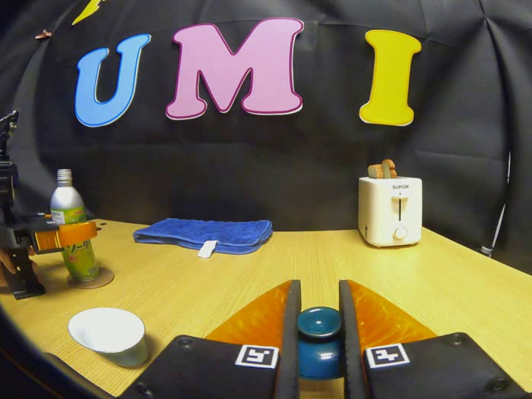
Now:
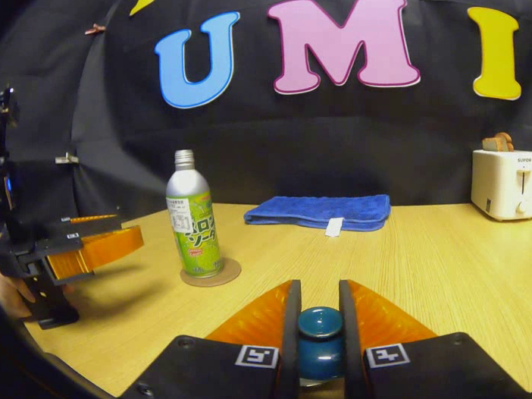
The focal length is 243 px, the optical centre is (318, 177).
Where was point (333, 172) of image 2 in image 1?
[215, 196]
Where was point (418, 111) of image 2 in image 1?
[301, 137]
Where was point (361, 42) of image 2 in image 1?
[249, 70]
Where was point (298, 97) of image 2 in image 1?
[186, 122]
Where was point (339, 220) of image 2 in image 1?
[213, 243]
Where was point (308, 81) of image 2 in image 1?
[195, 107]
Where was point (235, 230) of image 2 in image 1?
[123, 246]
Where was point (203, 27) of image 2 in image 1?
[119, 47]
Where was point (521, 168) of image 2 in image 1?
[397, 195]
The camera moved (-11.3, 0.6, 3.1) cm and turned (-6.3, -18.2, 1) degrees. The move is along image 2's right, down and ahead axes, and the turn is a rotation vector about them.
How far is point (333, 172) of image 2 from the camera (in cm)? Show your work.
In image 1: (215, 196)
Lens distortion: too large to triangulate
Depth by eye ≈ 67.2 cm
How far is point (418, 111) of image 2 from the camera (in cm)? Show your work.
In image 1: (301, 137)
Lens distortion: too large to triangulate
Depth by eye ≈ 56.7 cm
